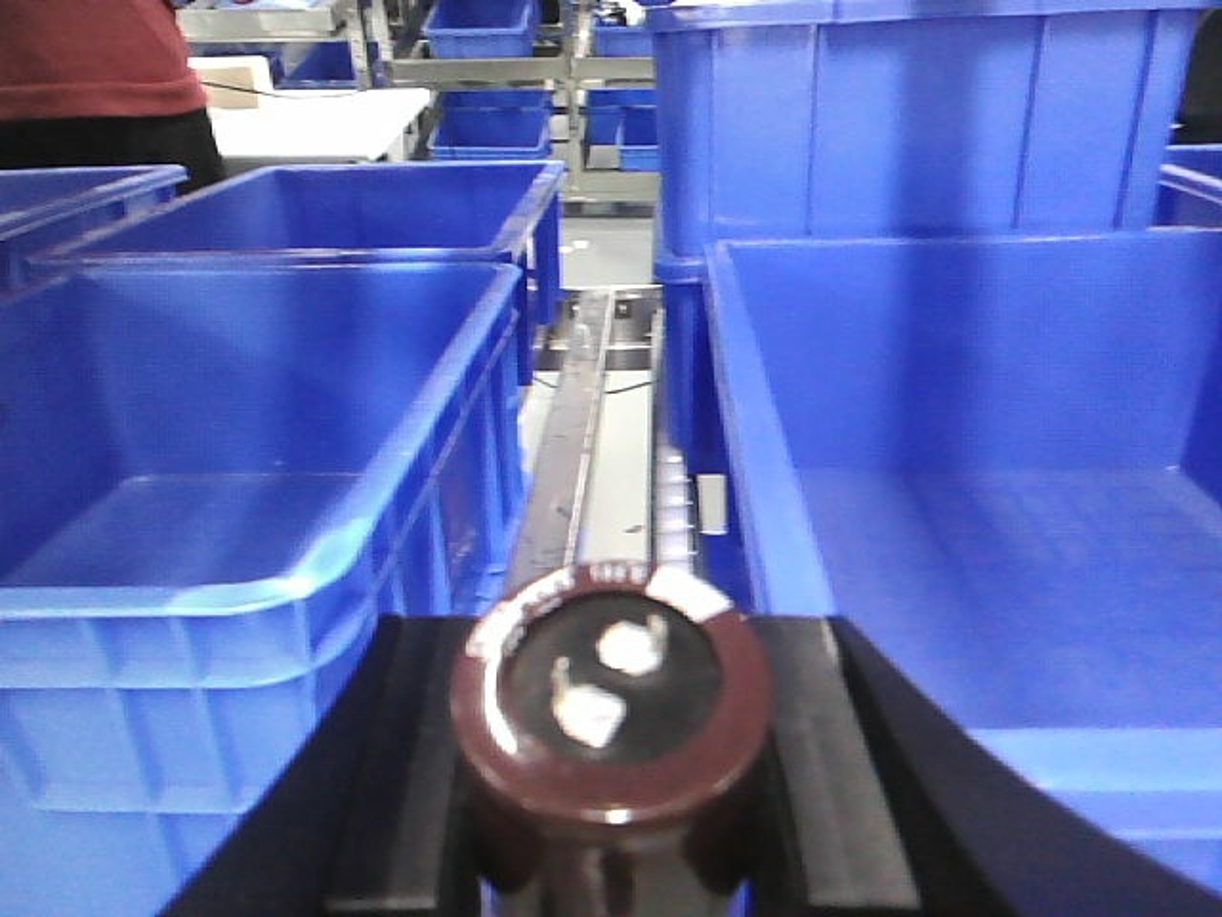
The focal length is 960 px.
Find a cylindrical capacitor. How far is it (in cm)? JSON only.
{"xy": [613, 686], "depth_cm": 9.0}
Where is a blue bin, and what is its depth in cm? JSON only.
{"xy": [816, 115], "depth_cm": 62.0}
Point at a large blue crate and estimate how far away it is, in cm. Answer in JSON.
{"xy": [264, 459], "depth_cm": 69.8}
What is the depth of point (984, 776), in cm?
8.8
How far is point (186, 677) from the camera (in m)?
0.27
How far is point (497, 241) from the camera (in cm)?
66.9
